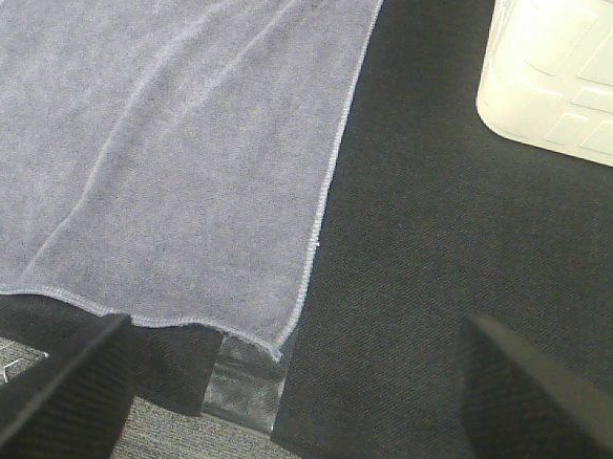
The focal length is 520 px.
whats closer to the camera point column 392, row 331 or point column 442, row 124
point column 392, row 331
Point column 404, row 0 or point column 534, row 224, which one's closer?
point column 534, row 224
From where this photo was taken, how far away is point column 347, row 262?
357 millimeters
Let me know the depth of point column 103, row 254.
348 millimeters
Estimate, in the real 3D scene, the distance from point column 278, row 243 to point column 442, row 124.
162 millimeters
